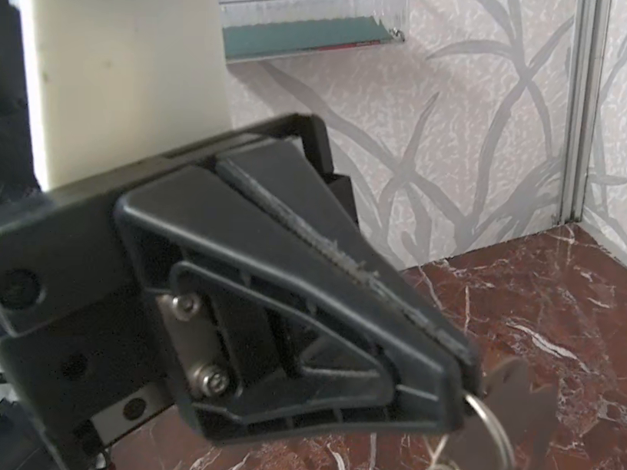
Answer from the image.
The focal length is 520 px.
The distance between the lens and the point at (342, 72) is 71.5 centimeters.
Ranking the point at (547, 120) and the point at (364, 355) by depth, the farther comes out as the point at (547, 120).
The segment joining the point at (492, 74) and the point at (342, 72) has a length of 22.2 centimeters.
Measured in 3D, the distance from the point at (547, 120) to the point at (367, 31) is 36.6 centimeters.
